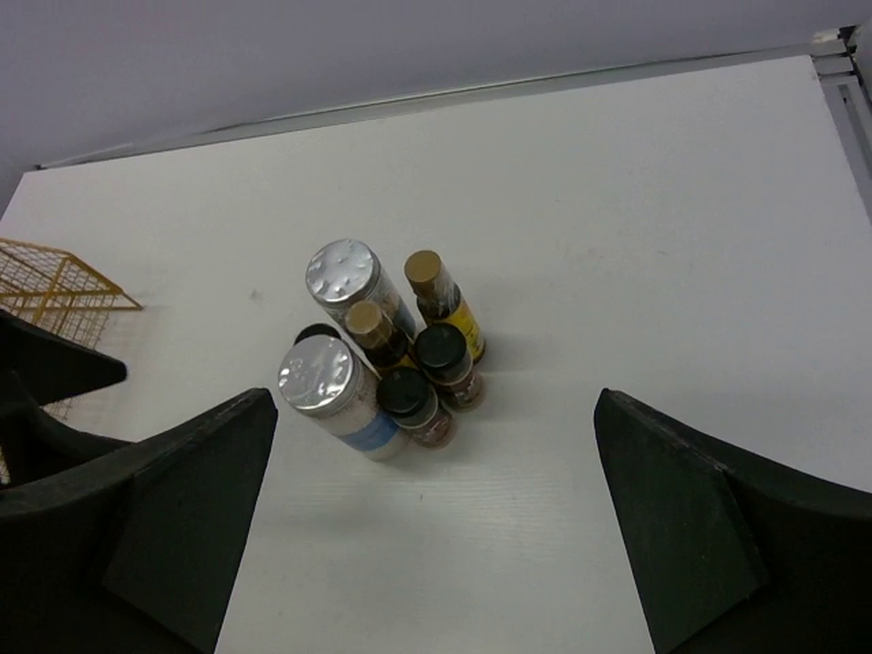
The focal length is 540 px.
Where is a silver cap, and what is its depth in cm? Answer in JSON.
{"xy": [319, 371], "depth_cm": 37.3}
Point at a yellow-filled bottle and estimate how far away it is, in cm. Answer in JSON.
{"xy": [440, 300], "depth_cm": 40.9}
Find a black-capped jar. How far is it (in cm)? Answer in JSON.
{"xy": [406, 395], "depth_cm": 39.9}
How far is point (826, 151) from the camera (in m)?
0.521
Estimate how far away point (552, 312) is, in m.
0.514
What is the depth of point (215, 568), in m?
0.112
